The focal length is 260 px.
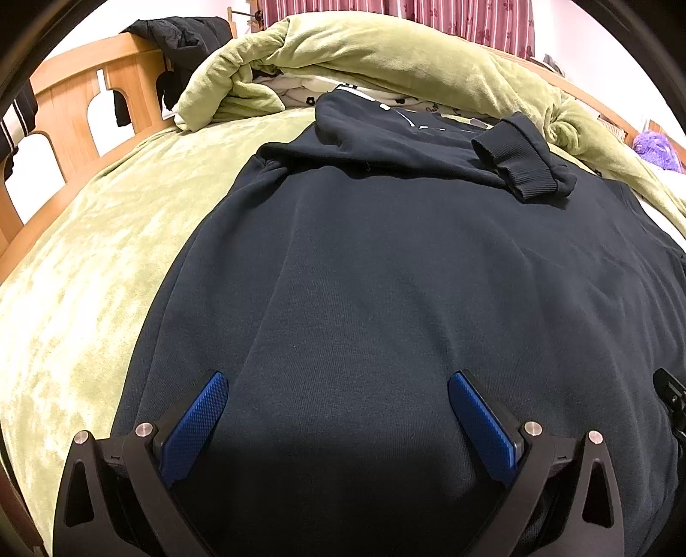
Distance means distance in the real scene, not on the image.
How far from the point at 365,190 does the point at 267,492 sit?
191mm

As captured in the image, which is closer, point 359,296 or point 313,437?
point 313,437

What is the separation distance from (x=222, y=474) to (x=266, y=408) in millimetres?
30

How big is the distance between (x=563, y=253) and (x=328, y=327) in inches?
7.08

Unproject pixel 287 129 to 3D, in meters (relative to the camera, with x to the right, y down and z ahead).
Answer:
(-0.082, -0.267, 0.349)

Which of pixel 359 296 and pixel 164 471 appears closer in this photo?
pixel 164 471

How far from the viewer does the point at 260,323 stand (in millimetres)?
108

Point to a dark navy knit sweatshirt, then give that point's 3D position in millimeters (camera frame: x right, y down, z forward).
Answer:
(386, 278), at (23, -10, 126)

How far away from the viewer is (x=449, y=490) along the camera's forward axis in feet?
0.208

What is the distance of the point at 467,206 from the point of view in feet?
0.568

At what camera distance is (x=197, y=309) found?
109 millimetres

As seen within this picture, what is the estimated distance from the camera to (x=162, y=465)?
0.162 ft

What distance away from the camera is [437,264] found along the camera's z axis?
0.133 metres

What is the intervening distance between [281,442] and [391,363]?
0.049m

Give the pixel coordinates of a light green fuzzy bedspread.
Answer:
(77,265)

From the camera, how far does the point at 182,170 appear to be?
0.277m

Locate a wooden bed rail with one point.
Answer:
(81, 94)

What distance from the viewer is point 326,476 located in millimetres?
69

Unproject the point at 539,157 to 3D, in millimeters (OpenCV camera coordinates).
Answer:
(205, -144, 182)

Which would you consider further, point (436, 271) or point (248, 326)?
point (436, 271)
